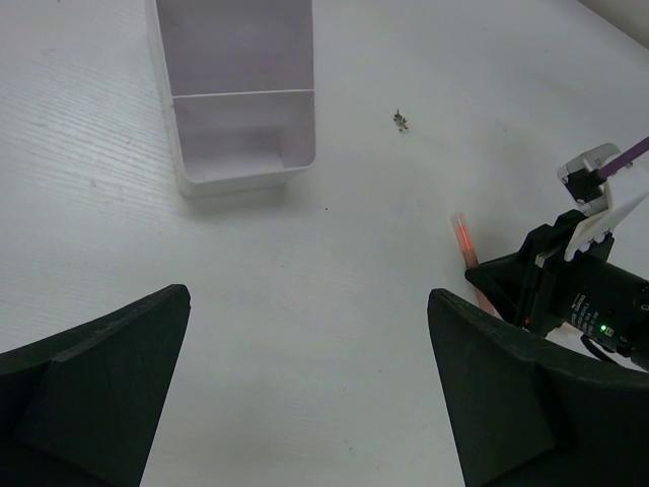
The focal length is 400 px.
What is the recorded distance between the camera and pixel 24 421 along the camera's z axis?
6.9 centimetres

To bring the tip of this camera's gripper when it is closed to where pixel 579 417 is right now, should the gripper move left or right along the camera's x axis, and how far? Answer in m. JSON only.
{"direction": "right", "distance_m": 0.046}

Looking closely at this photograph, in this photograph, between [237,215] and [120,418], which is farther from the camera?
[237,215]

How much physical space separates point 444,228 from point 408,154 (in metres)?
0.084

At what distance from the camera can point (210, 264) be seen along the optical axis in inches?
12.58

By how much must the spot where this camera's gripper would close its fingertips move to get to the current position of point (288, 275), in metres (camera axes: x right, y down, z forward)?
(-0.022, 0.005, 0.194)

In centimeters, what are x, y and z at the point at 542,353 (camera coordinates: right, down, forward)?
(4.7, 2.2, 8.3)

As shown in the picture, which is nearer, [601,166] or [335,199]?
[601,166]

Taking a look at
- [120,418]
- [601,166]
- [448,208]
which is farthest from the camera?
[448,208]

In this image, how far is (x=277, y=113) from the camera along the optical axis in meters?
0.290

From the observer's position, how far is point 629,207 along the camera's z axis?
269 millimetres

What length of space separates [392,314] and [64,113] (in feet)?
1.040

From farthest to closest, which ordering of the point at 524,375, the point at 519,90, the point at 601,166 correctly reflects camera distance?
the point at 519,90
the point at 601,166
the point at 524,375

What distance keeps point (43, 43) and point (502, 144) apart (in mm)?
438

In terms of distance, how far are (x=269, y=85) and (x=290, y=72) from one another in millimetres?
53

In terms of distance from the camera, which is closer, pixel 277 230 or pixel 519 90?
pixel 277 230

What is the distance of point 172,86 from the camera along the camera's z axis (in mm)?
314

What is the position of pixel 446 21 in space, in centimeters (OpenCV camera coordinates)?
(13.6, -24.6, 42.3)

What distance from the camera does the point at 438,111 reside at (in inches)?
16.23

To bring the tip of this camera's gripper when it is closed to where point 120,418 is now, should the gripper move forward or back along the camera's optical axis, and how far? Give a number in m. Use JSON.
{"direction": "back", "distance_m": 0.049}

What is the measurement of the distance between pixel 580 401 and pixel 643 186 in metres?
0.280

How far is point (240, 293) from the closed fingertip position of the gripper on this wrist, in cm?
18.9

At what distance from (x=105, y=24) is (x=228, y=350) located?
10.63 inches

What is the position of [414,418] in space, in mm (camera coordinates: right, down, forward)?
(91, 163, 382)

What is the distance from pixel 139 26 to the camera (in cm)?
30.8

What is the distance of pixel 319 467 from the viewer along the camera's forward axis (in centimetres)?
34.4

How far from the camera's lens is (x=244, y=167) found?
33.0 centimetres
